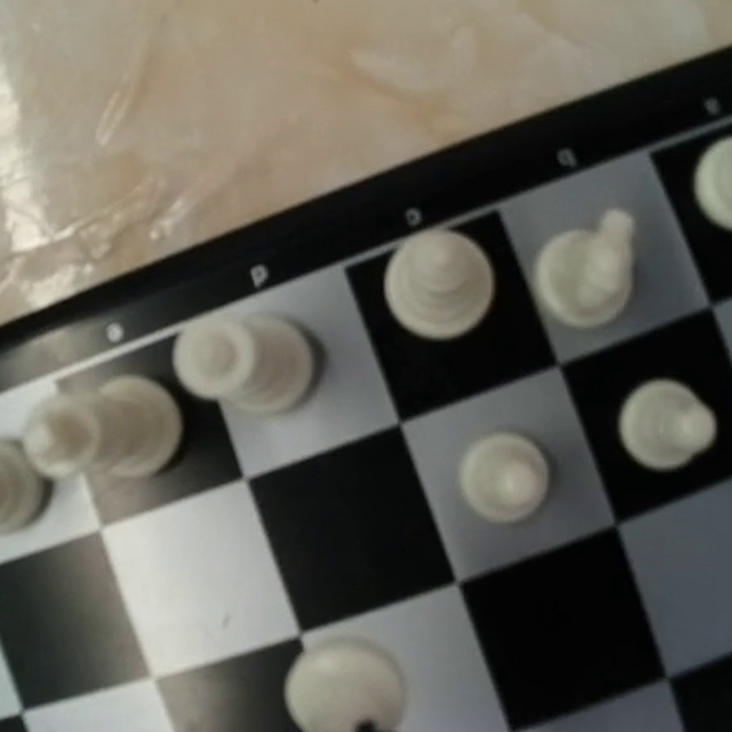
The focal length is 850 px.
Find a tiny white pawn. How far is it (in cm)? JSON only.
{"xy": [667, 425], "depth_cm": 13.2}
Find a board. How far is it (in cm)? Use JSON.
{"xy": [677, 599], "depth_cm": 14.8}
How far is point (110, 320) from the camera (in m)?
0.169
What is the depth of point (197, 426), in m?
0.163
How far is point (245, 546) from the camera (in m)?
0.160
